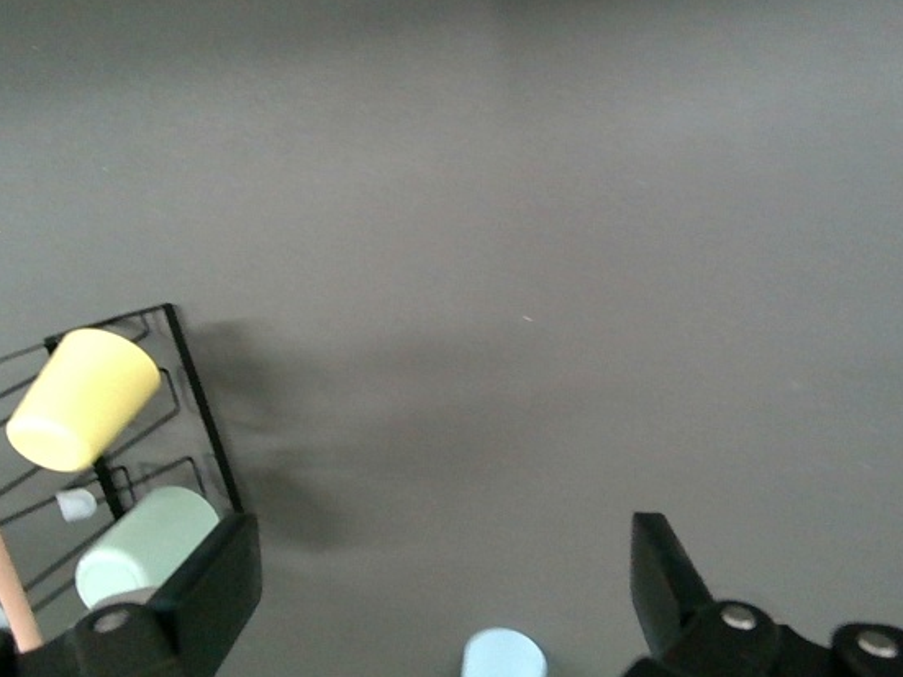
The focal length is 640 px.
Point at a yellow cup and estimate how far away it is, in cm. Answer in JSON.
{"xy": [86, 395], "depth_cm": 44.7}
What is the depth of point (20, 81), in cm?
53.9
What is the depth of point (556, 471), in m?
0.55
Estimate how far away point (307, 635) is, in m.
0.63
